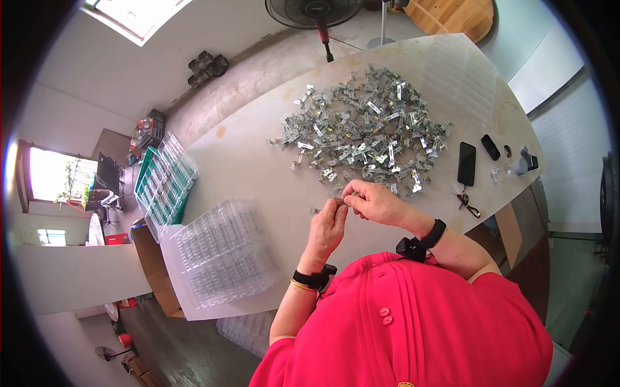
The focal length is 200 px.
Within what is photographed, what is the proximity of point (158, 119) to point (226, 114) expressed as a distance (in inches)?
50.29

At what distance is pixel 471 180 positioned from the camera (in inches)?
22.65

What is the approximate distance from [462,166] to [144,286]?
99.67 inches

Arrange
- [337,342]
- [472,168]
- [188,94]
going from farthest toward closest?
[188,94] → [472,168] → [337,342]

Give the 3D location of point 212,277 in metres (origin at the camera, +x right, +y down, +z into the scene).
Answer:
(-0.397, 0.303, 0.671)

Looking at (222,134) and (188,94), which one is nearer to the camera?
(222,134)

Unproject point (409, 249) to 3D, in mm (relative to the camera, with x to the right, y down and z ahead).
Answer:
(186, 94, 349)

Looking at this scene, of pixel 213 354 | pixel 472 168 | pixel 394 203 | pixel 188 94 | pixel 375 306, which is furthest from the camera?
pixel 188 94

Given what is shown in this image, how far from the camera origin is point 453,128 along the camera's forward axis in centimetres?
60.4

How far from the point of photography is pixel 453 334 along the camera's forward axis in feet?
0.435

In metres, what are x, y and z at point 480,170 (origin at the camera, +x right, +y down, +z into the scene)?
(0.654, -0.119, 0.568)

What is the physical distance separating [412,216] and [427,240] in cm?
6.1

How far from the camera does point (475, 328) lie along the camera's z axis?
0.124 m

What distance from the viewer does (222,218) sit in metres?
0.666

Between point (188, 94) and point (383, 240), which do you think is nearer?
point (383, 240)

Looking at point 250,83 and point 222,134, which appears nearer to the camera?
point 222,134

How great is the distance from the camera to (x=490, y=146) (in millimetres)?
545

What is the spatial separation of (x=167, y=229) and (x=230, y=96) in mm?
1669

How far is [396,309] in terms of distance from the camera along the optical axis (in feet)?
0.651

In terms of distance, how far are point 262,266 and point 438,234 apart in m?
0.542

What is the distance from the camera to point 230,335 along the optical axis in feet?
3.110

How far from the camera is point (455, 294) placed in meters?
0.172

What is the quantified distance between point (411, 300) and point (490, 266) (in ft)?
0.754
